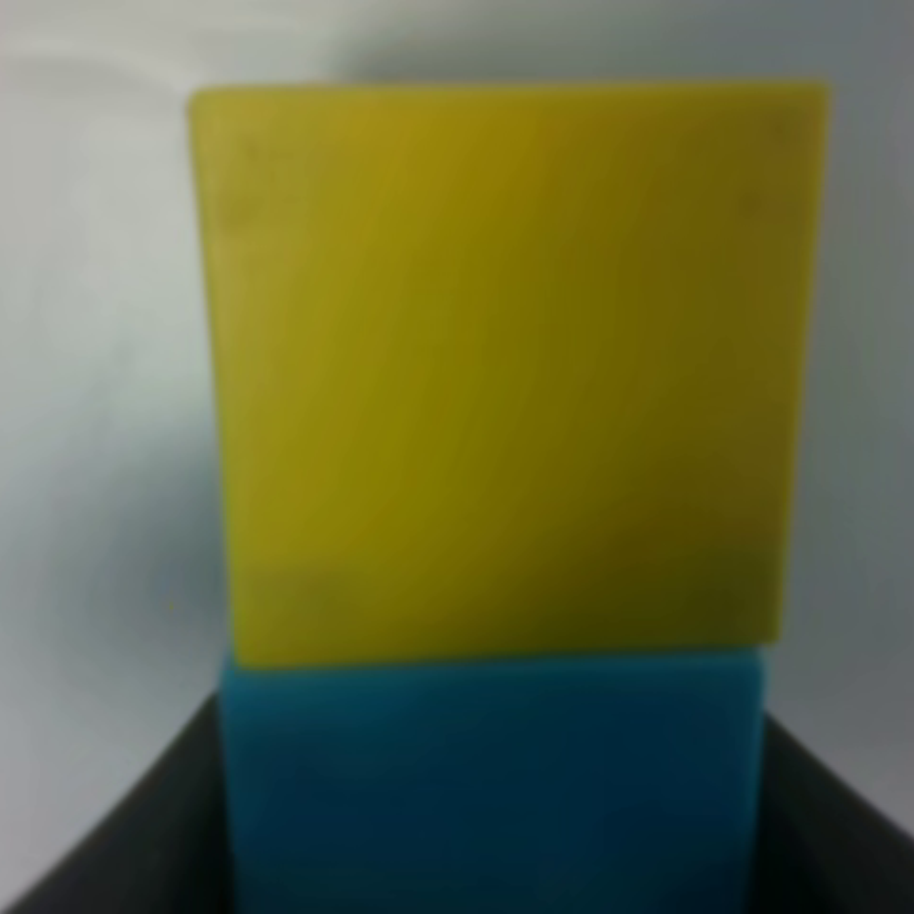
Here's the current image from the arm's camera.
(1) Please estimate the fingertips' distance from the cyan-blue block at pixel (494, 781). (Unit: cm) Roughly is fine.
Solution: about 2 cm
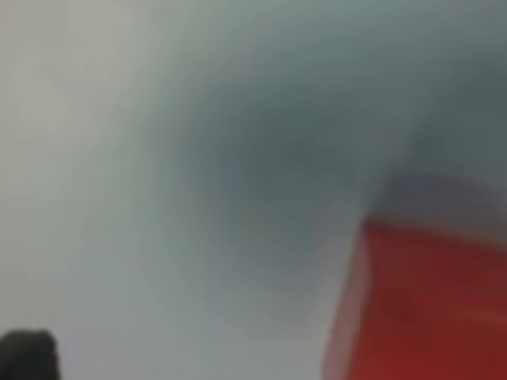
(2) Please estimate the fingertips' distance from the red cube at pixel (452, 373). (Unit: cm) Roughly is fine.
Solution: about 5 cm
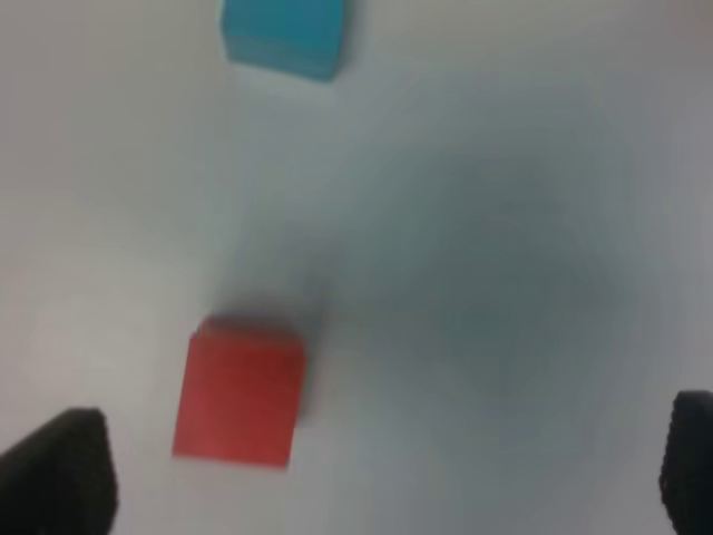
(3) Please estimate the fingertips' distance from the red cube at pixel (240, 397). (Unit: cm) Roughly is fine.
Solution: about 12 cm
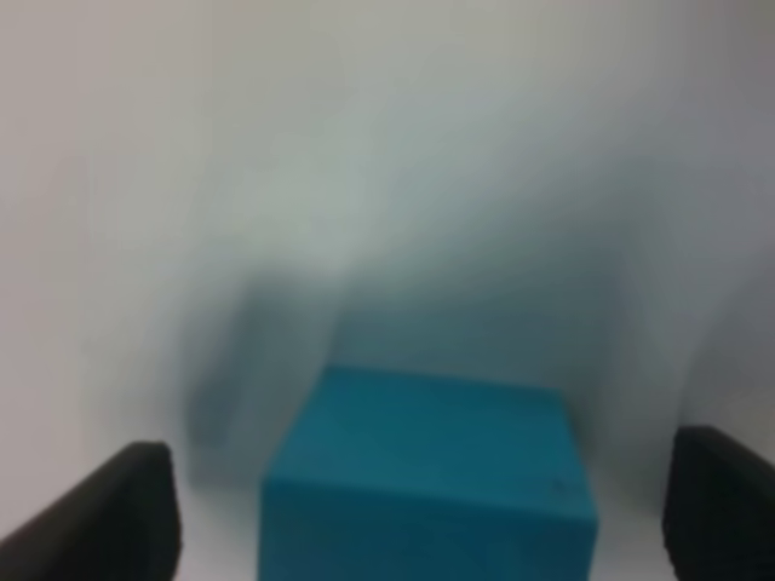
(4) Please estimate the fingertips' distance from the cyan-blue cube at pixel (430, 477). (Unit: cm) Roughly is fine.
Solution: about 3 cm
